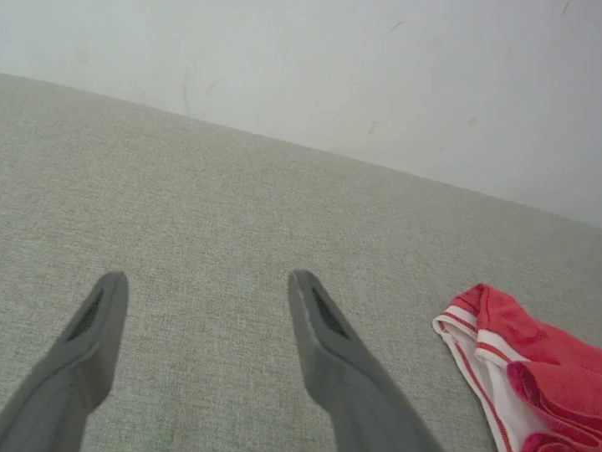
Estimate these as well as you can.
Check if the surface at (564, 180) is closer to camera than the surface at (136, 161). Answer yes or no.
No
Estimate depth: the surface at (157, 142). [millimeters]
354 mm
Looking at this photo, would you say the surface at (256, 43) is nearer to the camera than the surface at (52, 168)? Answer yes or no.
No
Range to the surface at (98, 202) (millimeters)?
255 mm
